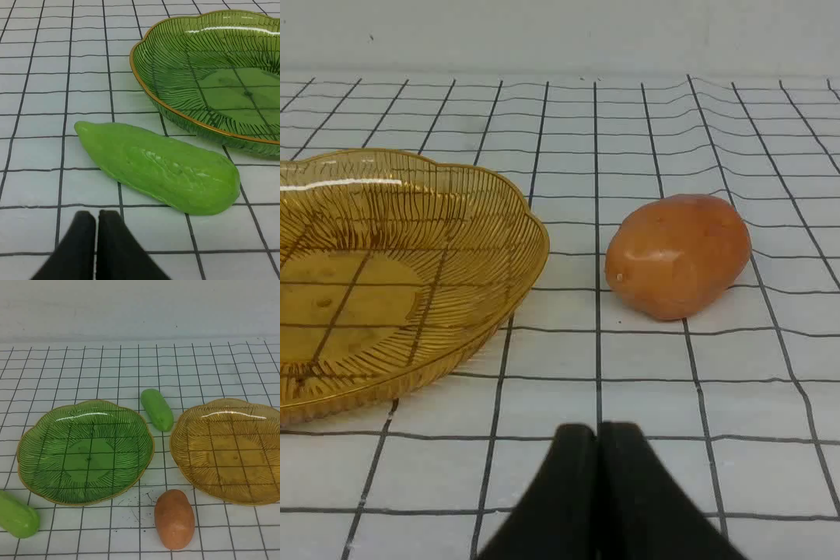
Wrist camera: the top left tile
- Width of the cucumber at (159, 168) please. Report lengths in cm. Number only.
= 4.6
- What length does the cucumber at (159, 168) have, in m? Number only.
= 0.120
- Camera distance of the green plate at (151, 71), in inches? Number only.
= 15.4
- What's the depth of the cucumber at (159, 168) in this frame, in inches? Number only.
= 9.8
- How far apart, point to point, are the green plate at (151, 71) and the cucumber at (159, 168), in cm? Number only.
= 17.3
